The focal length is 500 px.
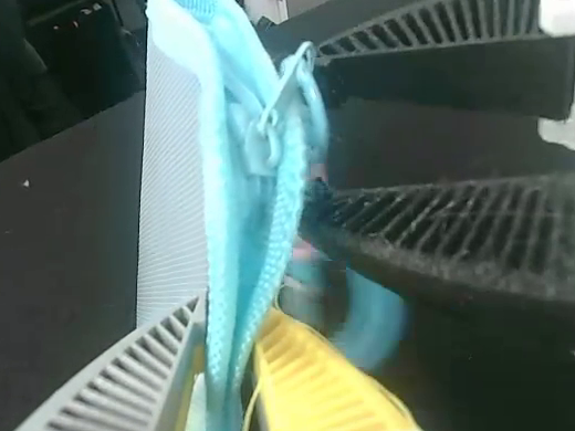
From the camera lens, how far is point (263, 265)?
0.115 m

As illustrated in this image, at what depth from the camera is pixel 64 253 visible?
361mm

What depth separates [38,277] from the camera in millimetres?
352

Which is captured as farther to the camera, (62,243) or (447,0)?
(62,243)

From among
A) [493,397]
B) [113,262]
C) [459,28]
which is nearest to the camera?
[459,28]

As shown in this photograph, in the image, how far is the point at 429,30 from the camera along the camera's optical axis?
13.1 centimetres

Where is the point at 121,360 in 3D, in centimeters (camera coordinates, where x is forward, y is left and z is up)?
(9.8, 3.3, -2.8)

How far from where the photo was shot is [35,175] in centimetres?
42.8

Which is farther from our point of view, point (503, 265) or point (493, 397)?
point (493, 397)

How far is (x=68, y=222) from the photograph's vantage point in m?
0.381

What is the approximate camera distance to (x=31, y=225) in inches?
15.26

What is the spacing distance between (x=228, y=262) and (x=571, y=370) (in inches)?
8.48

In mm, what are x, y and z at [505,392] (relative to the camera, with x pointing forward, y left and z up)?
(250, -105, -86)

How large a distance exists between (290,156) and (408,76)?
0.042 m

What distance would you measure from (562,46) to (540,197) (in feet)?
0.132

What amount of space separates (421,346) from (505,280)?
197 mm

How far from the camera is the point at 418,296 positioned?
0.102m

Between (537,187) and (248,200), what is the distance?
6.0cm

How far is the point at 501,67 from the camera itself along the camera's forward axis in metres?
0.122

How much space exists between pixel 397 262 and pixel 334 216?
0.022m

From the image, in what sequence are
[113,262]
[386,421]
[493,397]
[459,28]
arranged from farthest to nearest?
[113,262]
[493,397]
[459,28]
[386,421]

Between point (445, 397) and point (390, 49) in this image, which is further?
point (445, 397)

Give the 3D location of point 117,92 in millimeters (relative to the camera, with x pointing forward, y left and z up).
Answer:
(999, 342, 248)
